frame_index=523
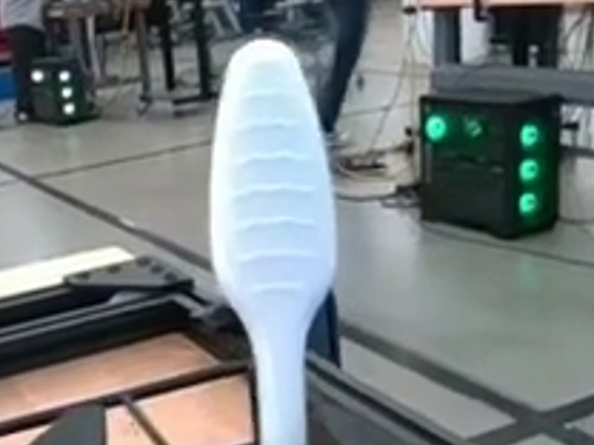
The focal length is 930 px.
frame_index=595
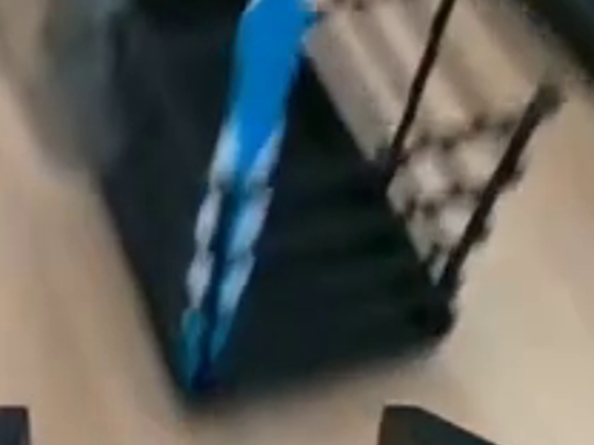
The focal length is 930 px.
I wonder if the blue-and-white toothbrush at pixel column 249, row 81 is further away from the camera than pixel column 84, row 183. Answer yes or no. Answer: no
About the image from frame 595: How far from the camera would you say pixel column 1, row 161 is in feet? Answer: Pixel column 1, row 161 sits about 0.9 feet away.
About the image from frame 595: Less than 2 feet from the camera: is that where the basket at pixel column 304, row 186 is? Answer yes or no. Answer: yes
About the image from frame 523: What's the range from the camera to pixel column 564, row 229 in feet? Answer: Pixel column 564, row 229 sits about 11.3 feet away.
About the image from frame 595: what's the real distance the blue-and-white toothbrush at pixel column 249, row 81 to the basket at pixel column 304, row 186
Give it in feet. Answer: Close to 0.3 feet.
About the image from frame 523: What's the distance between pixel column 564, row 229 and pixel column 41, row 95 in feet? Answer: About 11.2 feet, straight-line.
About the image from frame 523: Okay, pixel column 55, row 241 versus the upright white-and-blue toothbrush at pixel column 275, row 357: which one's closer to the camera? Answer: I'd say the upright white-and-blue toothbrush at pixel column 275, row 357.
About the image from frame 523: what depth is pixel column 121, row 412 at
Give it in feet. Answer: Somewhere near 1.4 feet.
